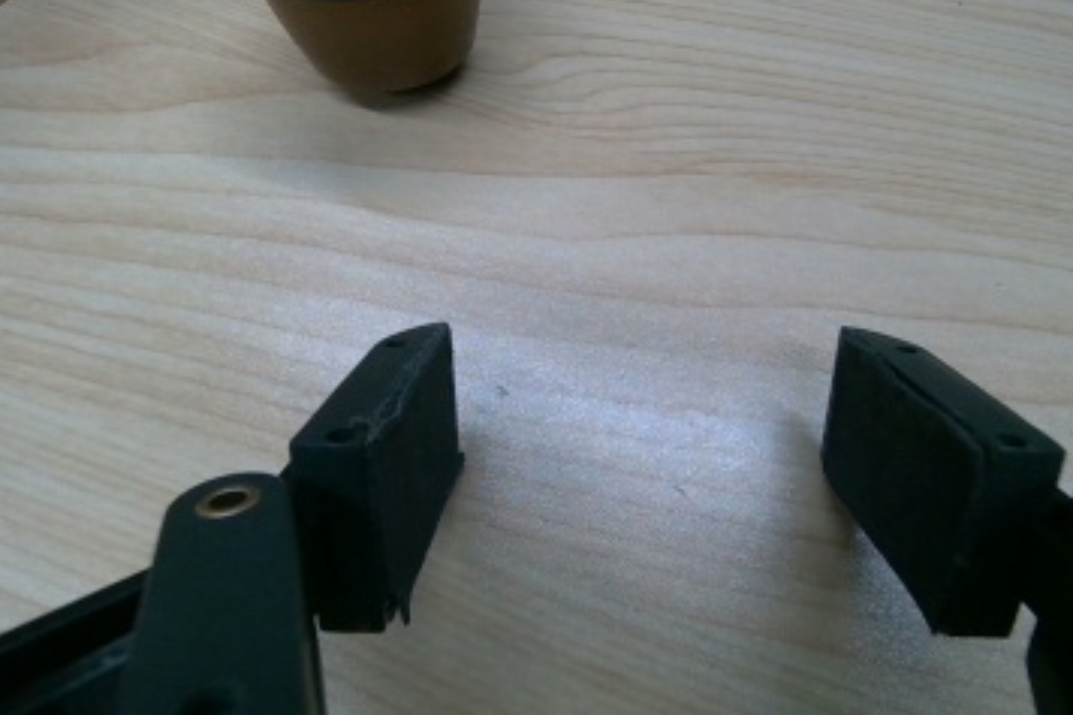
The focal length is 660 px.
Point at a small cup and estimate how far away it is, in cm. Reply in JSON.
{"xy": [375, 37], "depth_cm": 12.3}
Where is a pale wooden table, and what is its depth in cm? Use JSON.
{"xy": [736, 218], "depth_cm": 13.1}
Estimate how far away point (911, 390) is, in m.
0.073
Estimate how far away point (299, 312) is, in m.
0.119
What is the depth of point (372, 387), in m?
0.074
